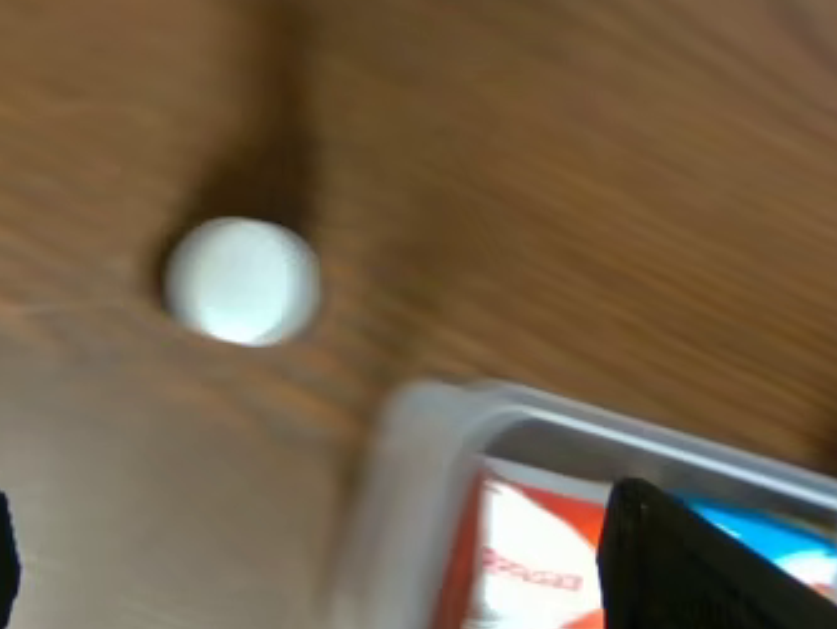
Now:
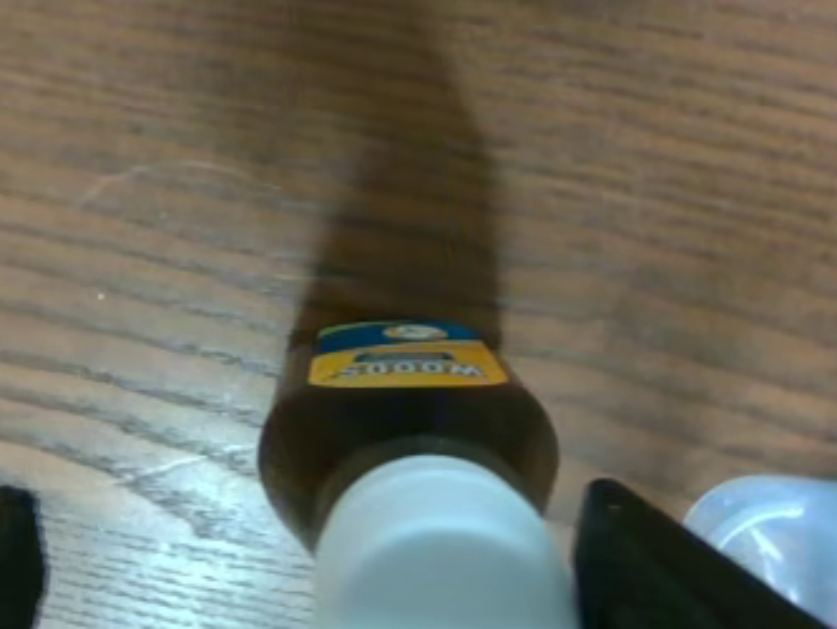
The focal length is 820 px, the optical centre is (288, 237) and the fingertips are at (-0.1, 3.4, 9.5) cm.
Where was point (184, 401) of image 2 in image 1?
[84, 263]
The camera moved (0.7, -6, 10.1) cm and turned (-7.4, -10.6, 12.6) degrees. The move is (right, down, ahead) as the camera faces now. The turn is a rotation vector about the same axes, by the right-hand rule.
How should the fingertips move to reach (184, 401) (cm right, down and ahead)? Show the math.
Same point in image 1: (84, 263)
Lens distortion: small
With the camera's turn undone = (84, 263) rotated by (7.4, 10.6, -12.6) degrees = (237, 185)
Disparity in y = 185 - 401 = -216 px
Pixels from centre = 185 - 237 = -52 px
Depth = (focal length * move down - pixels from centre * move ahead) / disparity = (820 * (-6) - (-52) * 10.1) / (-216) = (-4920 - (-525.2)) / (-216) = -4394.8 / (-216) = 20.3 cm
Right of the camera = (x - centre x) * depth / focal length = (184 - 288) * 20.3 / 820 = -2.6 cm
Down from the camera = (y - centre y) * depth / focal length = (401 - 237) * 20.3 / 820 = 4.1 cm
Offset = (right, down, depth) - fingertips = (-2.6, 4.1, 20.3) - (-0.1, 3.4, 9.5) = (-2.5, 0.7, 10.8) cm
Is that point where the fingertips would close? no
